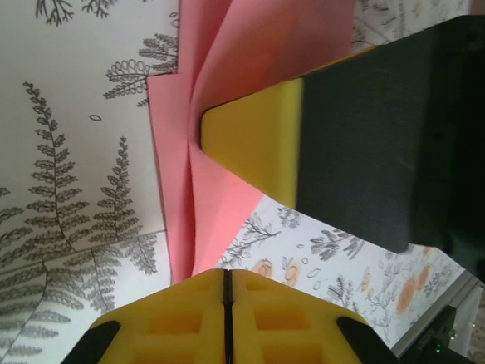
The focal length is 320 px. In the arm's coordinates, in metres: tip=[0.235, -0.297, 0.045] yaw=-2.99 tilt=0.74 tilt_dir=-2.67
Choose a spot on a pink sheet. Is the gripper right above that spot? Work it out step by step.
Pink sheet: at (261, 25)
Spot straight below the gripper: (171, 246)
Error right in the image: about 0.041 m
Error up in the image: about 0.078 m
Image right, in the arm's axes = (cos(yaw), sin(yaw)) = (cos(-2.99), sin(-2.99)) = (-0.989, -0.151)
Image up, in the arm's axes = (-sin(yaw), cos(yaw)) = (0.151, -0.989)
Move = error right * image right + error up * image up = 0.041 * (-0.989, -0.151) + 0.078 * (0.151, -0.989) = (-0.029, -0.083) m
Target = tip + move = (0.235, -0.297) + (-0.029, -0.083) = (0.206, -0.380) m
Distance to move = sqrt((-0.029)^2 + (-0.083)^2) = 0.088 m
Lined up (within 0.02 m)? 0.088 >= 0.02, so no
